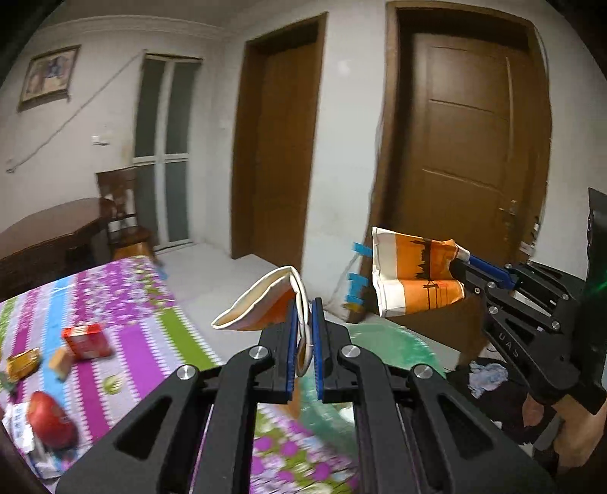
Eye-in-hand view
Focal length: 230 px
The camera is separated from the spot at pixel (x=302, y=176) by 70.8 in.
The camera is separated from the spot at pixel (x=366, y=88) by 42.7 in.
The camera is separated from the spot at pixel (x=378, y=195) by 48.6 in.
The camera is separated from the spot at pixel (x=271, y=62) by 65.6 in.
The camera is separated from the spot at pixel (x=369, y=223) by 51.3 in.
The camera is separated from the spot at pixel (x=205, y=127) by 84.4 in.
